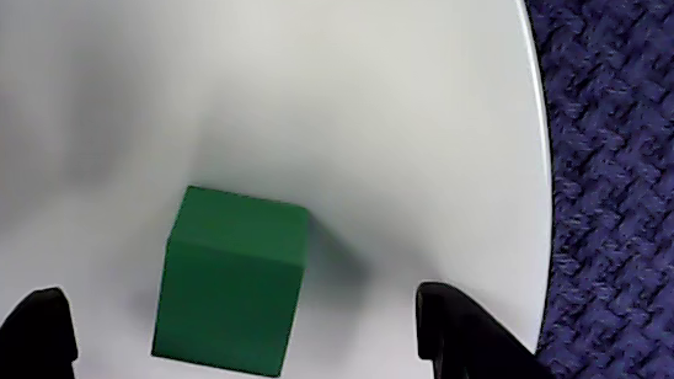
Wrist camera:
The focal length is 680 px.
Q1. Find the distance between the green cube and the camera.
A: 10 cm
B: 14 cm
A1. A

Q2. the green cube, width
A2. 2 cm.

